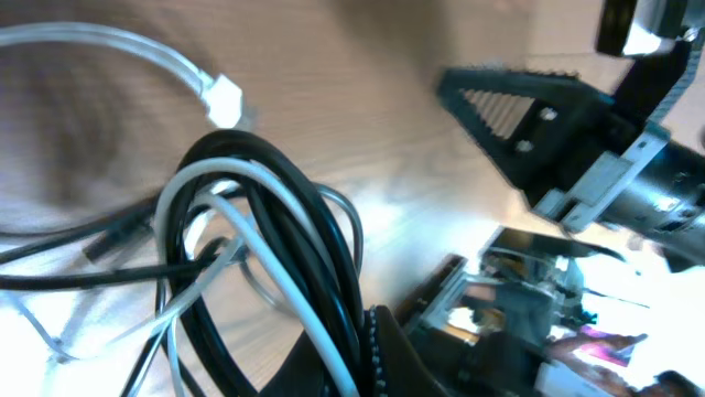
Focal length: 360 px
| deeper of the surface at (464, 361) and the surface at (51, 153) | the surface at (464, 361) |
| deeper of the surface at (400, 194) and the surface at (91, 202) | the surface at (400, 194) |
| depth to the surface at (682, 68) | 16.8 cm |
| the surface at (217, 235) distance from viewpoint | 20.6 cm |
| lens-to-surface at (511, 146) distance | 20.1 cm |
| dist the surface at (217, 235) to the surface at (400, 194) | 24.9 cm |
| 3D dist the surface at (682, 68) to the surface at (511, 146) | 8.1 cm |
